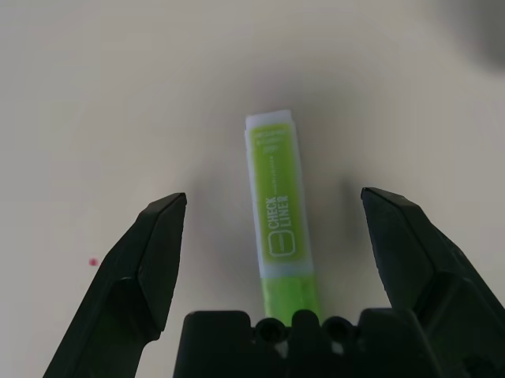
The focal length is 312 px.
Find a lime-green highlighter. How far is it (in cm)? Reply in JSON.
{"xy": [280, 228], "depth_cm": 14.2}
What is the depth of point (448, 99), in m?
0.145
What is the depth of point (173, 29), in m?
0.174
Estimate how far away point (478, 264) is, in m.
0.140
